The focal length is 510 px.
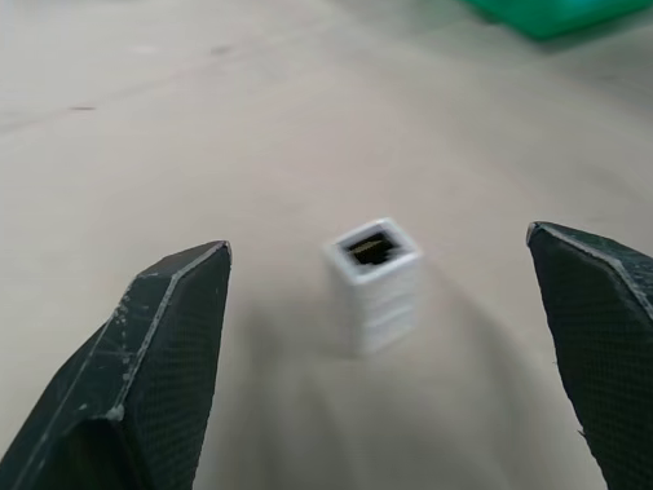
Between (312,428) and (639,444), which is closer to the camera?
(639,444)

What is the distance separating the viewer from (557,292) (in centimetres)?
9.0

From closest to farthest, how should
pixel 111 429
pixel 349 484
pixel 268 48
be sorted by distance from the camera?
pixel 111 429, pixel 349 484, pixel 268 48

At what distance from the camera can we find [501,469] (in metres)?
0.11

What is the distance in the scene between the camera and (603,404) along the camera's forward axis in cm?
7.5

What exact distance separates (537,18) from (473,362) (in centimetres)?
20.4

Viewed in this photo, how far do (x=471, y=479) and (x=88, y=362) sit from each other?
0.09 metres

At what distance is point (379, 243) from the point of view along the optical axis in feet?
0.43

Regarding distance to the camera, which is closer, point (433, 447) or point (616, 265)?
point (616, 265)

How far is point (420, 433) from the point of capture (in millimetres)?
122

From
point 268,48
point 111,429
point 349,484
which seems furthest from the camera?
point 268,48

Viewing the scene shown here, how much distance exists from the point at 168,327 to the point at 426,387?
0.264 feet

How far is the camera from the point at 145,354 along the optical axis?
0.209 ft

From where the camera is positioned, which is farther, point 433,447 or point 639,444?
point 433,447

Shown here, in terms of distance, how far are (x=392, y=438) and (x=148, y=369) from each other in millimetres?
76

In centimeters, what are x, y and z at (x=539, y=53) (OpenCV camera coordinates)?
(10.9, -9.8, 25.3)

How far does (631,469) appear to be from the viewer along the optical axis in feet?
0.23

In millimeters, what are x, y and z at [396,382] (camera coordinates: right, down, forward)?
(18, 35, 132)

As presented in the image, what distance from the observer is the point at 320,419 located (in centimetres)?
12.8

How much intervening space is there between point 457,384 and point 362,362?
0.03 m

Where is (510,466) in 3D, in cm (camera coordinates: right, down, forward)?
(3.9, 4.7, 10.9)

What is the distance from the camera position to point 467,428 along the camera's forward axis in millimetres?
120
